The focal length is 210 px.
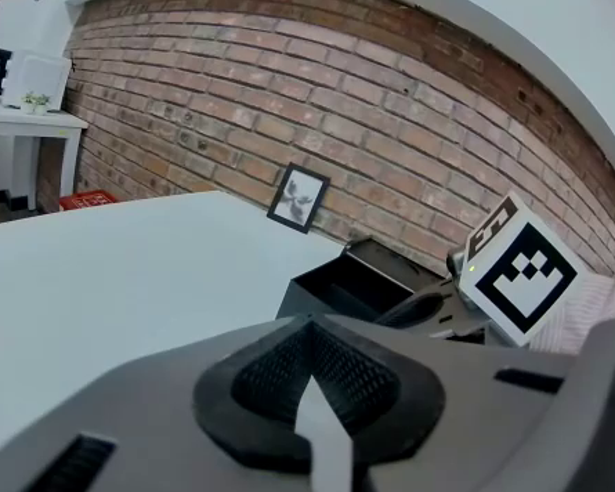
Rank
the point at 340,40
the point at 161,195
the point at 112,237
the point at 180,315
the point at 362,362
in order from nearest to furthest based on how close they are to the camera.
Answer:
the point at 362,362, the point at 180,315, the point at 112,237, the point at 340,40, the point at 161,195

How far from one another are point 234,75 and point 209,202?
381 mm

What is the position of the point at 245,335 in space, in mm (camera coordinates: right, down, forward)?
(-30, 44, 99)

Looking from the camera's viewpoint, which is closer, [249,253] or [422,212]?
[249,253]

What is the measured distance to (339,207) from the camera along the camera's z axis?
52.4 centimetres

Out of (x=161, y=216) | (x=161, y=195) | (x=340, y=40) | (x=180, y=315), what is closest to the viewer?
(x=180, y=315)

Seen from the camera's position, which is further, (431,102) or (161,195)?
(161,195)

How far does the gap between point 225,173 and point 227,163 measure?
2.8 cm

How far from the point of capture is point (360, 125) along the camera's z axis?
450mm

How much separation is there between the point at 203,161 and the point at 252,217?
0.857ft

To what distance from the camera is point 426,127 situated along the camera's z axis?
42.7 centimetres

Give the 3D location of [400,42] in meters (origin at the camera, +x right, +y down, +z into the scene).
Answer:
(0.251, -0.520, 0.357)

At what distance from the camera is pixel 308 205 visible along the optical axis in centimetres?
50.1

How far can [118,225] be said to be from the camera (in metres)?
0.221

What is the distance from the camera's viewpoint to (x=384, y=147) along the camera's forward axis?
1.507 feet

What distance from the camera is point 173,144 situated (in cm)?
53.4

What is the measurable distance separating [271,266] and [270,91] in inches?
18.01

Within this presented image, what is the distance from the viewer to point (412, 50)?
360 millimetres

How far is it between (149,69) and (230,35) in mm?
339

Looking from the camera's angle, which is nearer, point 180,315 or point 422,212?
point 180,315

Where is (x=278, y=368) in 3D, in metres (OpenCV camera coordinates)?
(-0.013, 0.056, 0.090)

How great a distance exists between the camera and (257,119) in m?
0.480

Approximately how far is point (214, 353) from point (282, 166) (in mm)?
501
